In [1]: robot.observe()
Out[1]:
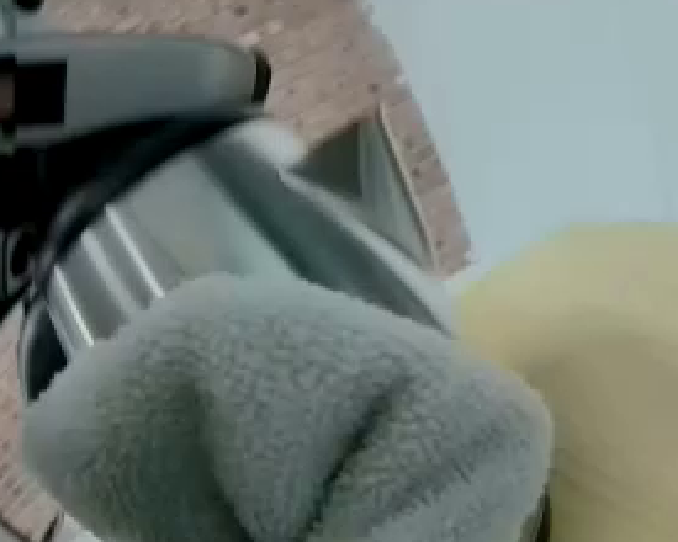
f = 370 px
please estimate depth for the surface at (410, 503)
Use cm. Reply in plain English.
I'd say 5.7 centimeters.

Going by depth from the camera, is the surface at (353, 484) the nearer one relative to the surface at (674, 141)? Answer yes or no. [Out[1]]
yes

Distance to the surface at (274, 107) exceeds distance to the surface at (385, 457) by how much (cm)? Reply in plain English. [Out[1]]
Estimated 117.8 centimeters.

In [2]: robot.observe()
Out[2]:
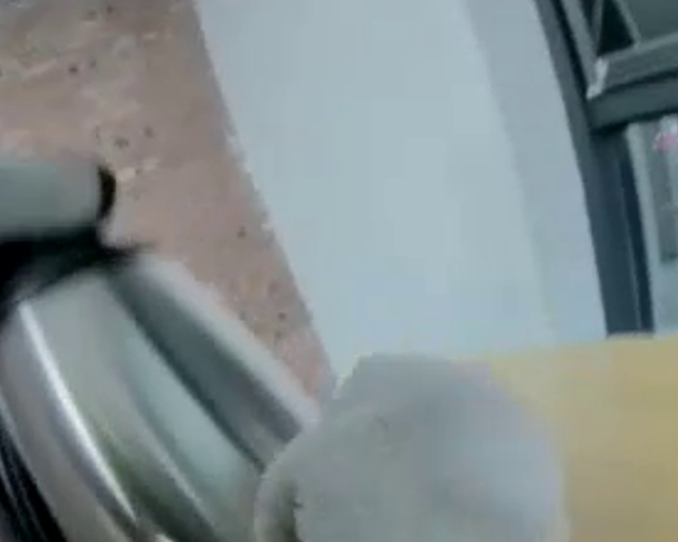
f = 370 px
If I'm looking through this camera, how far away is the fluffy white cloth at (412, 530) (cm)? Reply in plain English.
5.7 centimeters.

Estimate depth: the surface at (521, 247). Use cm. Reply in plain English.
62.0 centimeters or so.

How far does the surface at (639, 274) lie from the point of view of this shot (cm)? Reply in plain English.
Looks like 73.3 centimeters.

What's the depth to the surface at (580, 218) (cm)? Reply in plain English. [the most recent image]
The depth is 68.4 centimeters.

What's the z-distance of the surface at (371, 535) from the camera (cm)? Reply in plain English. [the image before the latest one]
Looks like 5.7 centimeters.

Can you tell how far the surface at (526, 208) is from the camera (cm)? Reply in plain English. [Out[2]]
The depth is 60.2 centimeters.

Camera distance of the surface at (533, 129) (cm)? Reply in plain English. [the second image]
Somewhere near 64.1 centimeters.

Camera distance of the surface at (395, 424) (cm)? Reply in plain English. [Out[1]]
Roughly 6.3 centimeters from the viewpoint.

